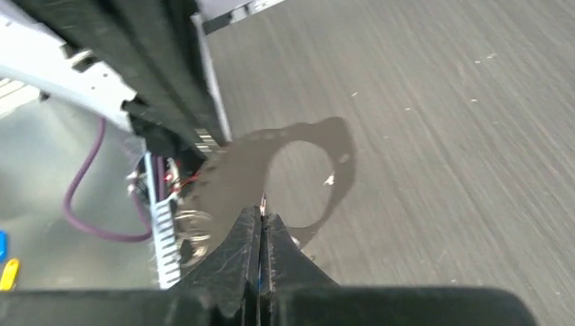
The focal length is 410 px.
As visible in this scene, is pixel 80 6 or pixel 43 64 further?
pixel 43 64

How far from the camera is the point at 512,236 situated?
0.404 metres

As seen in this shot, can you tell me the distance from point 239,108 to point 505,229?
13.79 inches

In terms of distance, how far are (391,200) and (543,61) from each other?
0.239m

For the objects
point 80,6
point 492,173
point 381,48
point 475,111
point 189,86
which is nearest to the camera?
point 80,6

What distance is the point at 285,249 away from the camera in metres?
0.103

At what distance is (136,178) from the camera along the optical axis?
55.3cm

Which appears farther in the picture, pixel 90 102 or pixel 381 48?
pixel 381 48

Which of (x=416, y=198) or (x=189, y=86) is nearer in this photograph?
(x=189, y=86)

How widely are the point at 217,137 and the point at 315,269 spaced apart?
4.48 inches

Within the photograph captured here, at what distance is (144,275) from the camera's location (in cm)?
48.4

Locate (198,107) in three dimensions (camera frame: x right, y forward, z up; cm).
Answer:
(-4.0, 18.3, 2.5)

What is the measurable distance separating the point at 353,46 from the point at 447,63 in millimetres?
124

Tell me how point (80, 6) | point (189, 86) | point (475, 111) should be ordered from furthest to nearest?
1. point (475, 111)
2. point (189, 86)
3. point (80, 6)

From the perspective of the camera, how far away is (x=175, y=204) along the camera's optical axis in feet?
1.686

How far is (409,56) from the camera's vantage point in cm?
53.3

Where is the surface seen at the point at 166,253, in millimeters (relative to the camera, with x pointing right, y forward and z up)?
(-147, 490, -109)

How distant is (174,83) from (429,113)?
378mm

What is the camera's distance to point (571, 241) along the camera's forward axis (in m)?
0.390

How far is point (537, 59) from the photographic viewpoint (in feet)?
1.587

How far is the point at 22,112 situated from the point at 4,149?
2.88 inches

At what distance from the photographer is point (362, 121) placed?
0.506m

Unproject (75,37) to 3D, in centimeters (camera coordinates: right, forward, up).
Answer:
(-8.6, 16.3, 5.1)
